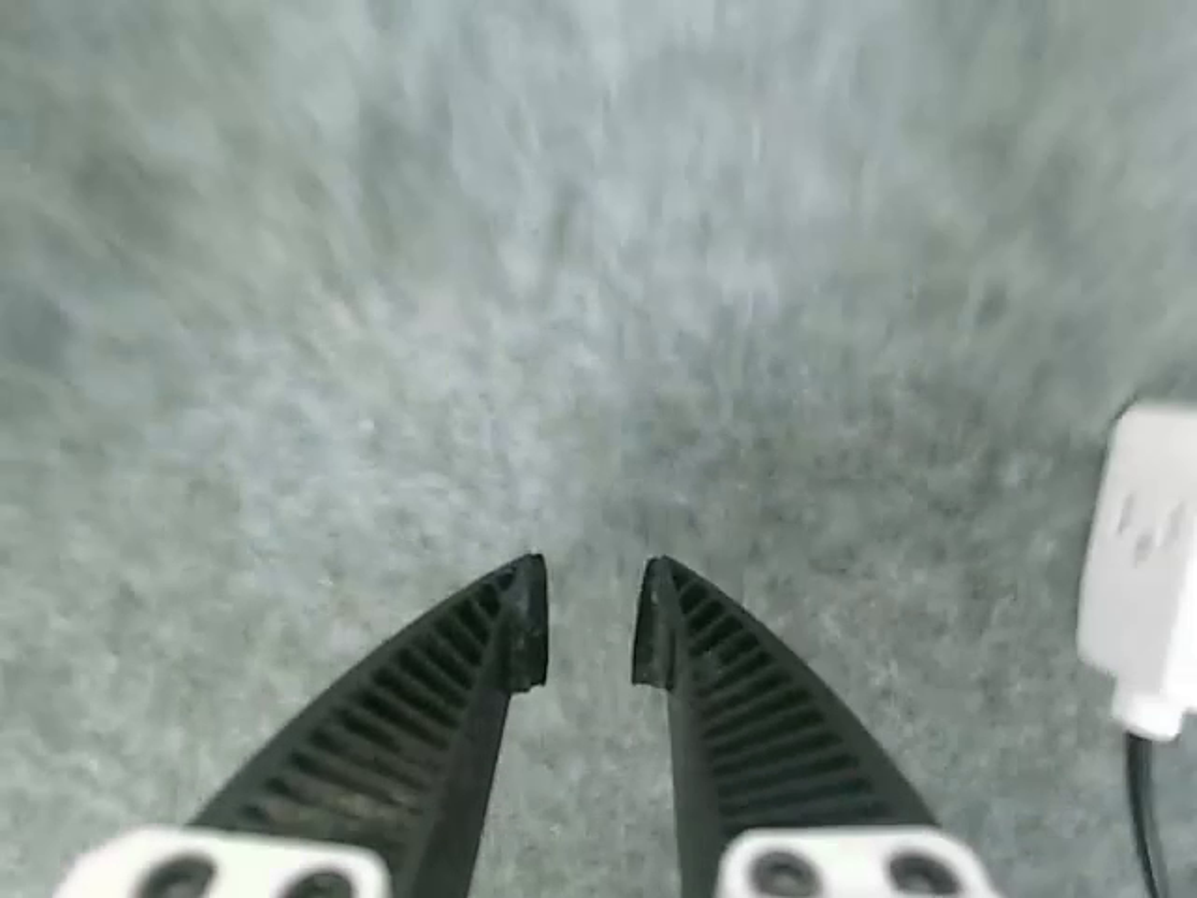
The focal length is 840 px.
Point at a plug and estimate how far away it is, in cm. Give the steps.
Position in the image: (1136, 635)
Endpoints: (1137, 405), (1137, 734)
Apparent size = 734 - 405 = 329 px
Real size: about 6.1 cm
Distance from the camera = focal length * real size / apparent size = 840 * 6.1 / 329 = 15.6 cm
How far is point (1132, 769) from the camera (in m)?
0.157
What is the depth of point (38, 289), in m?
0.153
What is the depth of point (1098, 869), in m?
0.173
